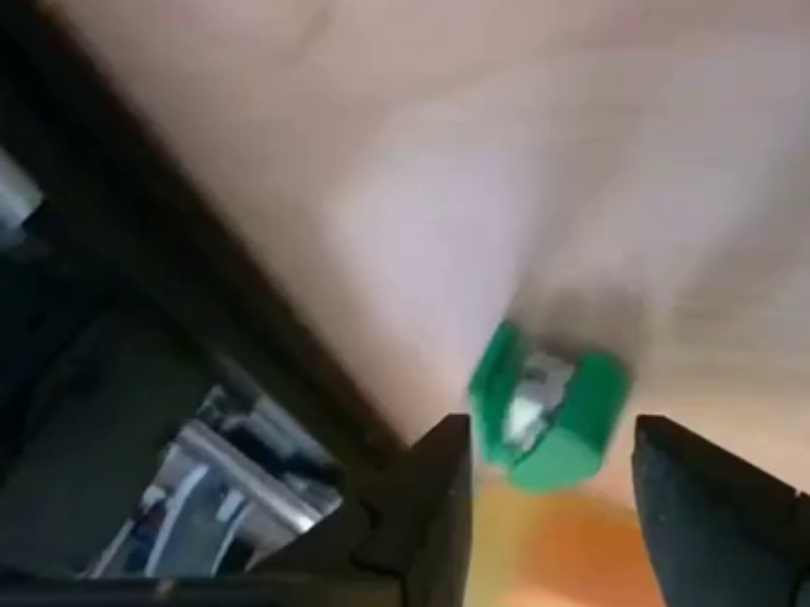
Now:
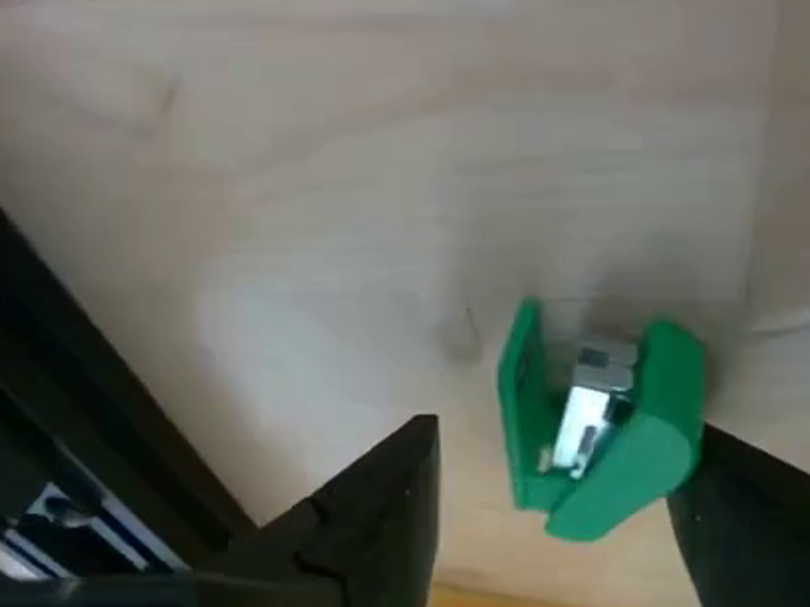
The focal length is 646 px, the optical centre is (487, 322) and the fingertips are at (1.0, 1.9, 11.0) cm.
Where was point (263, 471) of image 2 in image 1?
[393, 360]
